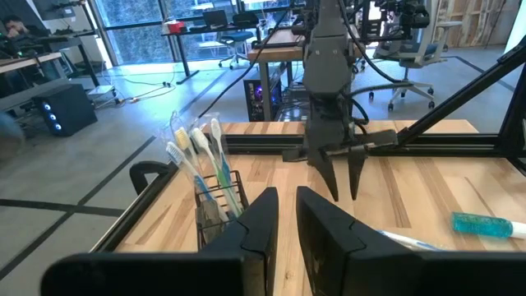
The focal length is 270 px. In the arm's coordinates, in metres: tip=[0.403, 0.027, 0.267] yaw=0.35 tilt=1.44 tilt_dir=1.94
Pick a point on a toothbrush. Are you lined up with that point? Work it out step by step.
Toothbrush: pixel (201, 142)
Where the gripper would land, going straight down: below the image
Error right in the image ≈ -0.115 m
Error up in the image ≈ 0.263 m
Image right, in the arm's axes = (cos(yaw), sin(yaw)) = (cos(0.35), sin(0.35)) = (0.939, 0.343)
Image up, in the arm's axes = (-sin(yaw), cos(yaw)) = (-0.343, 0.939)
Move = error right × image right + error up × image up = -0.115 × (0.939, 0.343) + 0.263 × (-0.343, 0.939) = (-0.198, 0.208) m
Target = tip + move = (0.403, 0.027) + (-0.198, 0.208) = (0.205, 0.235) m
Length of the move = √((-0.198)² + 0.208²) = 0.287 m
Lined up (within 0.02 m)? 0.287 ≥ 0.02, so no
